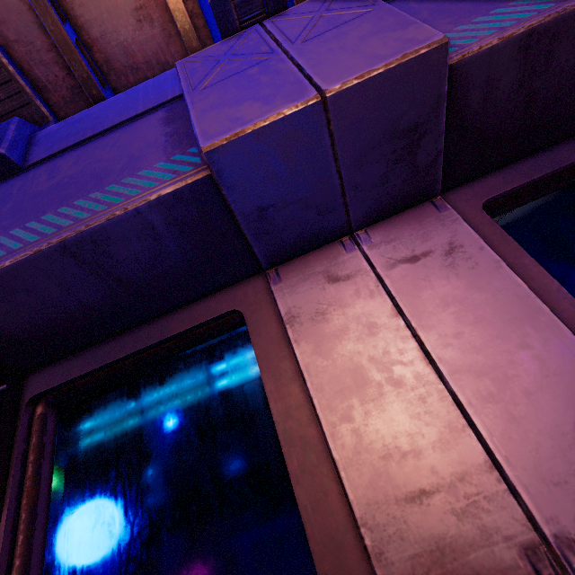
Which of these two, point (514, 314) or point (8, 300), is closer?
point (514, 314)

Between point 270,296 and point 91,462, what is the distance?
1193 mm

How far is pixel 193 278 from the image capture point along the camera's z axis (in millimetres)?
1396

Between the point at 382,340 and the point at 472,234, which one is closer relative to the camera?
the point at 382,340

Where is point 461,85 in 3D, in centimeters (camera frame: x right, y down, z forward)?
(68, -79, 113)

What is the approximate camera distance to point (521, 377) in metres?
0.90

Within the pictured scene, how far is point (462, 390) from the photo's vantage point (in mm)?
919

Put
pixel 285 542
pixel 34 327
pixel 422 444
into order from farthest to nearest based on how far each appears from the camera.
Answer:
pixel 34 327 → pixel 285 542 → pixel 422 444

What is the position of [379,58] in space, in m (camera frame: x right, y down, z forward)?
(0.30, -0.75, 0.94)

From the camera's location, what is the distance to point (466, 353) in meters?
0.97

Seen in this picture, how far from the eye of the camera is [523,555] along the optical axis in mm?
721

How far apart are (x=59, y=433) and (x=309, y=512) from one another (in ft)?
4.57

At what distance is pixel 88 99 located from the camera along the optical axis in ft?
6.38

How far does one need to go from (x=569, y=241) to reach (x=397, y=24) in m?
1.23

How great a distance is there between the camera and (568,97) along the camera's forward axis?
4.17 ft

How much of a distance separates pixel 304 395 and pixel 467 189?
49.6 inches

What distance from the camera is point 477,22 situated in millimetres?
1139

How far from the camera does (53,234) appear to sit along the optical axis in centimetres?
115

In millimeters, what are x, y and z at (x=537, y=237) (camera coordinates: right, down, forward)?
(1218, -243, 1399)

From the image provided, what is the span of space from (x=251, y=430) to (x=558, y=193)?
1.94 m

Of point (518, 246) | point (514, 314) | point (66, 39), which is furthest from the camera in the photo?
point (66, 39)

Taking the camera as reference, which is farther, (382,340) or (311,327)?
(311,327)

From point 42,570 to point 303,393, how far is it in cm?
136
